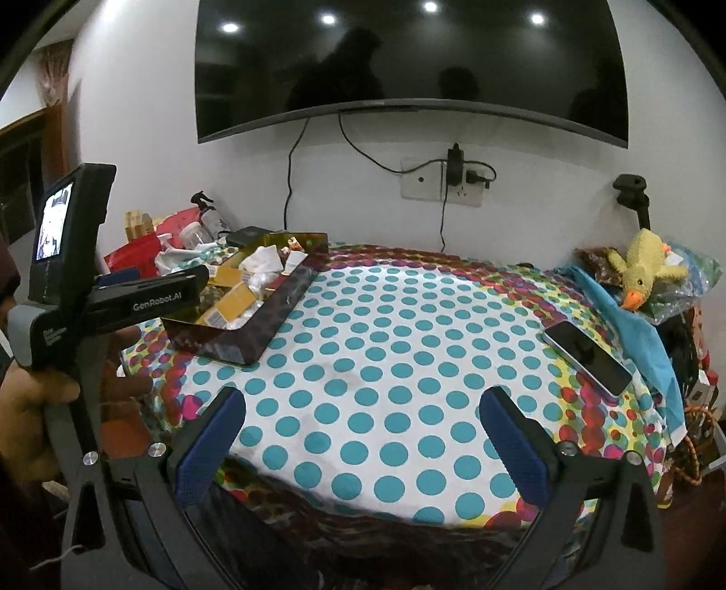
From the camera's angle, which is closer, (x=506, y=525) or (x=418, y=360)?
(x=506, y=525)

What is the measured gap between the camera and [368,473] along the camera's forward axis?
0.670 feet

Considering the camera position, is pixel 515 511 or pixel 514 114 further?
pixel 514 114

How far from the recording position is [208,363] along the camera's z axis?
1.037ft

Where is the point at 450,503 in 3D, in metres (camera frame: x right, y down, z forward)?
(0.070, 0.155, 0.174)

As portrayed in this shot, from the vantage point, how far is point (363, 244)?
0.646m

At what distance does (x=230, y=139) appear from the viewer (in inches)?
24.13

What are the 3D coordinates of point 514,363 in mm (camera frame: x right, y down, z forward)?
(186, 67, 301)

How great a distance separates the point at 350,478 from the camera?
0.201 m

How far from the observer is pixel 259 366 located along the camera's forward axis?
0.314 m

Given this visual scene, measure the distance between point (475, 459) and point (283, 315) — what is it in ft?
1.004

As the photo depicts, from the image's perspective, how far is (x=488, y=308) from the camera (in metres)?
0.407

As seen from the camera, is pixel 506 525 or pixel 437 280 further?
pixel 437 280

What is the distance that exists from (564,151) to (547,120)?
0.122 meters

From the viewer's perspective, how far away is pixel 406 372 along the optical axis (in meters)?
0.303

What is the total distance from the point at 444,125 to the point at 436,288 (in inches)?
13.11

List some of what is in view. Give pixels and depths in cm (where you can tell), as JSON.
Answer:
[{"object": "dotted cloth", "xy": [386, 363], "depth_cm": 31.8}, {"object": "yellow toy duck", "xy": [640, 263]}]

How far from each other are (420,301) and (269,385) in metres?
0.258
